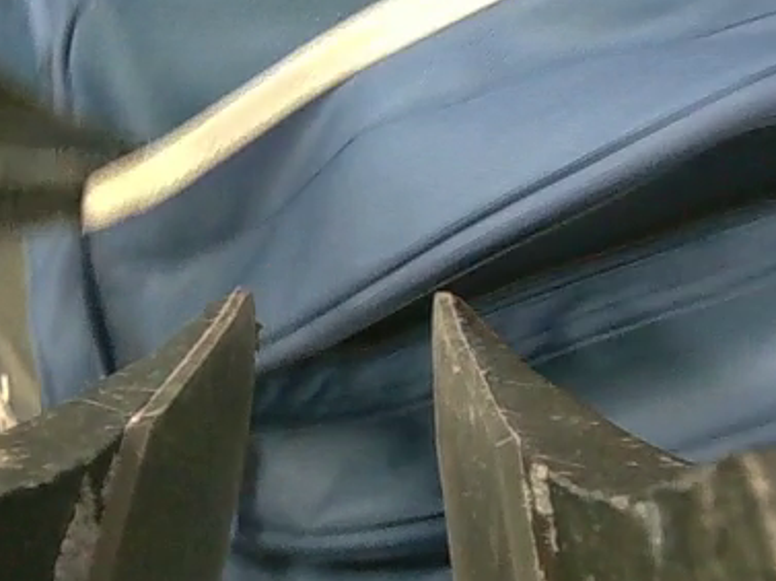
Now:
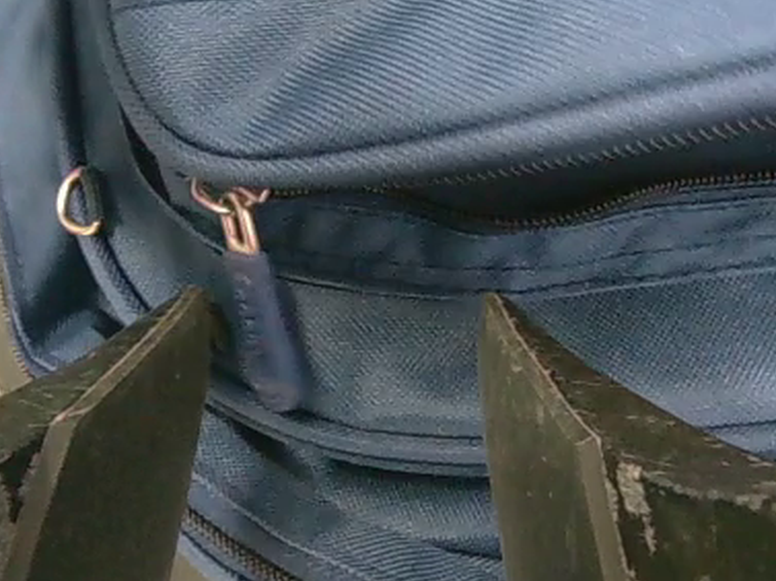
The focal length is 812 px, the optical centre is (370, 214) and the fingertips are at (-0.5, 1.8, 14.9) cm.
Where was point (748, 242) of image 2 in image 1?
[577, 320]
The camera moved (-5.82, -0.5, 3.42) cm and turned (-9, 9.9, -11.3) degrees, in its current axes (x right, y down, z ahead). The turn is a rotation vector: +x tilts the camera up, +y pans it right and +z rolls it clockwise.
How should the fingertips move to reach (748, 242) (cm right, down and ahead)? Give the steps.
Match in image 1: (577, 320)
Lens distortion: small
With the camera's turn undone = (577, 320) rotated by (9, -9.9, 11.3) degrees = (420, 215)
Shift in x = 420 - 748 = -328 px
Pixels from centre = 420 - 370 = 50 px
Depth = (focal length × move right - pixels from centre × move ahead) / shift = (812 × (-5.82) - 50 × 3.42) / (-328) = (-4725.84 - 171) / (-328) = -4896.84 / (-328) = 14.9 cm
Right of the camera = (x - centre x) × depth / focal length = (748 - 370) × 14.9 / 812 = 6.9 cm
Down from the camera = (y - centre y) × depth / focal length = (242 - 214) × 14.9 / 812 = 0.5 cm
From the fingertips = (right, down, depth) - fingertips = (6.9, 0.5, 14.9) - (-0.5, 1.8, 14.9) = (7.4, -1.3, 0.0) cm
If I closed now, would that point be between the fingertips? no
